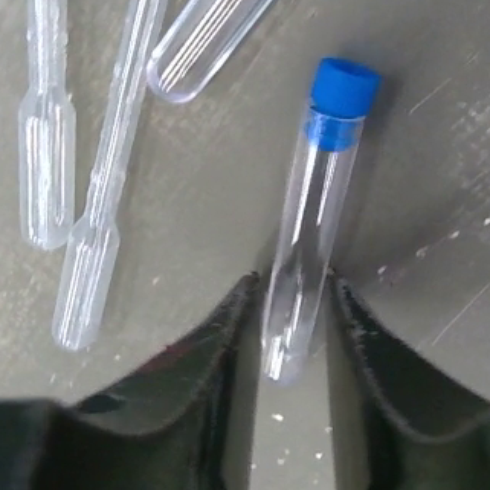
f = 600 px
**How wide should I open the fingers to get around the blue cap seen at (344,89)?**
0.013 m.

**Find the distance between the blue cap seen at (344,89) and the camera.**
0.120 m.

